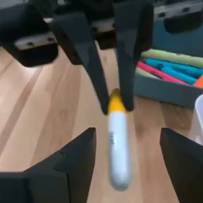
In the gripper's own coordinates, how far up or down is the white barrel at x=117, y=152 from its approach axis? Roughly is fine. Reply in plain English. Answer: 3 mm down.
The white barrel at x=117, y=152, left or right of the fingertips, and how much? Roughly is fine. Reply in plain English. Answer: Roughly 7 mm to the left for the white barrel at x=117, y=152.
